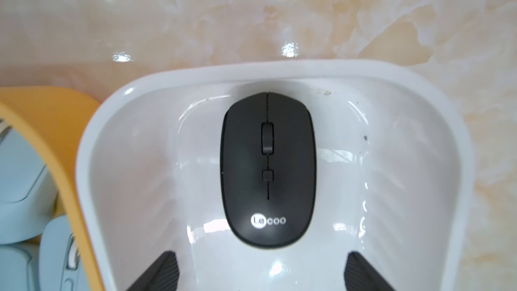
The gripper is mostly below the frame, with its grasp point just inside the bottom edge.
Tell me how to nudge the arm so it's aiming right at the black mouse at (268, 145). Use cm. 0.2 centimeters right and 2.5 centimeters up
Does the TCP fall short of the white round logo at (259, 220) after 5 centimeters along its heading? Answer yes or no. No
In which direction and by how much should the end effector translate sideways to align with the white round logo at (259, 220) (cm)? 0.3 centimeters left
